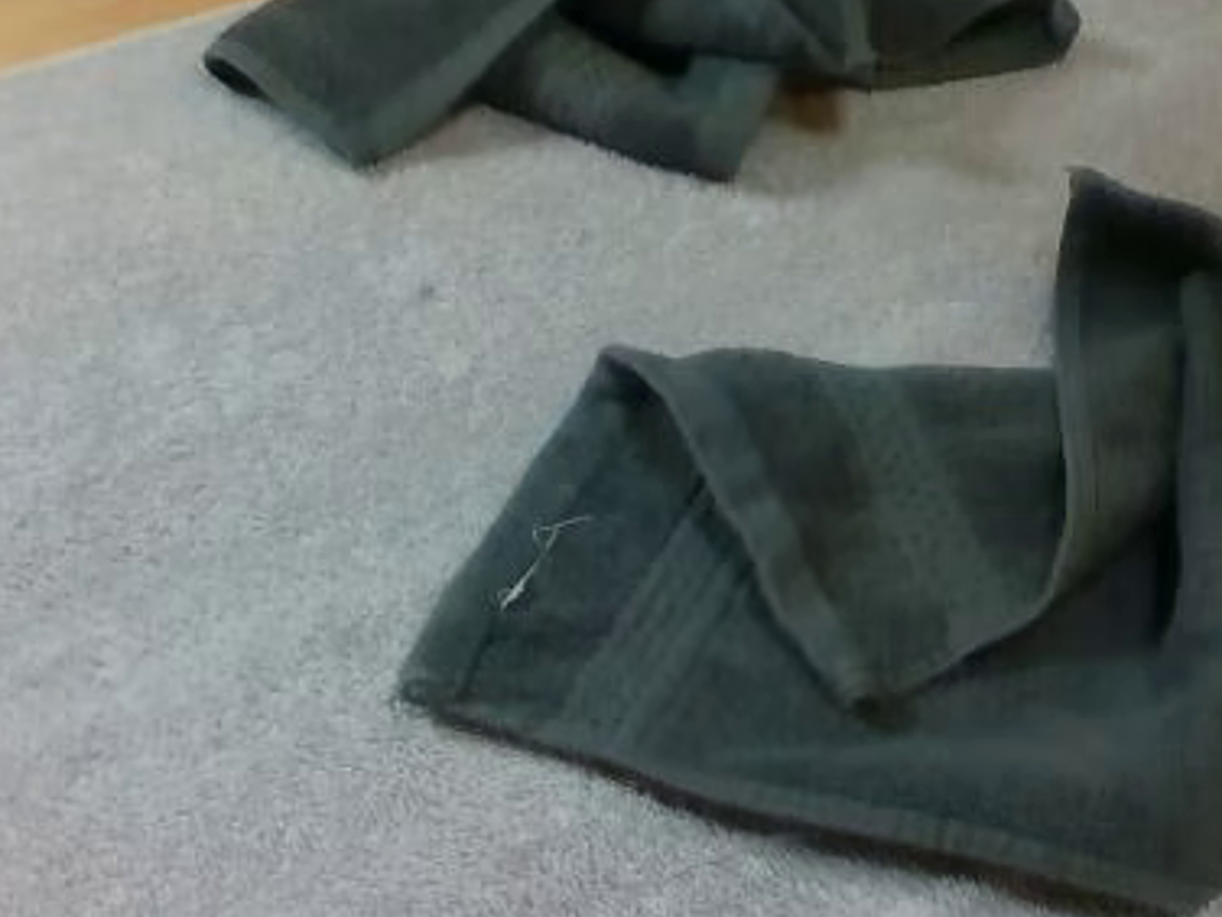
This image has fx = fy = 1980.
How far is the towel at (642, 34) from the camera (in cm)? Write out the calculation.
Physical size: about 28.5 cm
Opposite edges: (206, 63), (1072, 7)
Apparent size = sqrt((1072 - 206)^2 + (63 - 7)^2) = 868 px
Depth = focal length * physical size / apparent size = 1980 * 28.5 / 868 = 65.0 cm
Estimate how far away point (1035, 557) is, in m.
0.525
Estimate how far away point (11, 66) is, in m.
0.619
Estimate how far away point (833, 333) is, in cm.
58.4
